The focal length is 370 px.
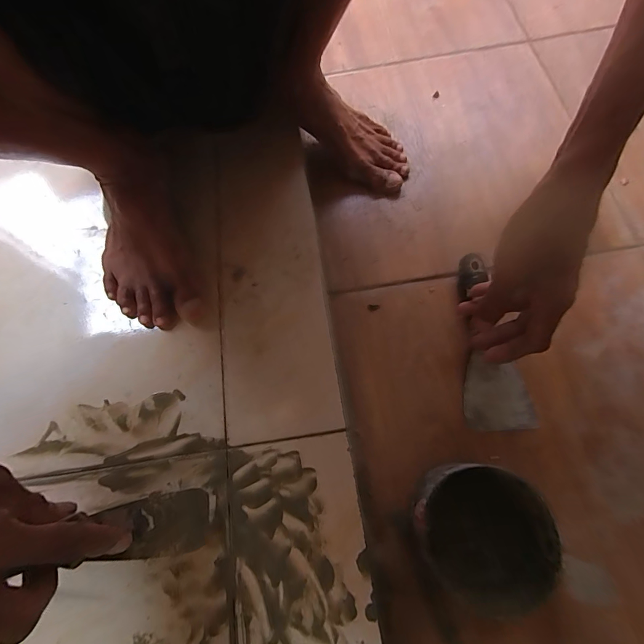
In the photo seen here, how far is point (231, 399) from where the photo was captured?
0.38 m

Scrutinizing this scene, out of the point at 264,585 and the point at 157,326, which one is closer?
the point at 264,585

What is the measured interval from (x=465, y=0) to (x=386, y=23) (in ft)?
0.52

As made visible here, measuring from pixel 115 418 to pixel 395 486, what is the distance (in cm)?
29.7

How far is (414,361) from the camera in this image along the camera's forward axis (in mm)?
421

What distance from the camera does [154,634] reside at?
1.012ft

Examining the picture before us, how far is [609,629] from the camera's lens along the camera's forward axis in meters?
0.31

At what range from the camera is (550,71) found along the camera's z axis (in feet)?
1.89

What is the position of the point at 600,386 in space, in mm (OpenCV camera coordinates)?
(301, 70, 394)

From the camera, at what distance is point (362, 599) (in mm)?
305

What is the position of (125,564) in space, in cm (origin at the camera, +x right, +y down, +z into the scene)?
(-17.6, 21.8, 32.7)

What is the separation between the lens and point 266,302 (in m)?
0.42

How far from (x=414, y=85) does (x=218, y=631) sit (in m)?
0.73

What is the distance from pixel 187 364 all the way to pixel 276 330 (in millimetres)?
103

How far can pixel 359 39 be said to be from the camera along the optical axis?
0.62 metres

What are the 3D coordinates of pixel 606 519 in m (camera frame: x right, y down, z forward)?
(0.271, 0.188, 0.347)

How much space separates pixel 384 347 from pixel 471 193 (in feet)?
0.83

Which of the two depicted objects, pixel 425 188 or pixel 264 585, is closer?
pixel 264 585

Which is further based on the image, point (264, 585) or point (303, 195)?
point (303, 195)

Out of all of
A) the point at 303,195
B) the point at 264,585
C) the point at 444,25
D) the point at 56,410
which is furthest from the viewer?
the point at 444,25

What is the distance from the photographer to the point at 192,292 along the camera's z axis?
412mm

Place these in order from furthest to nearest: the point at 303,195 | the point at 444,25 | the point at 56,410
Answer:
1. the point at 444,25
2. the point at 303,195
3. the point at 56,410

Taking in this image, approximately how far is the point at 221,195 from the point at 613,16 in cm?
66.9
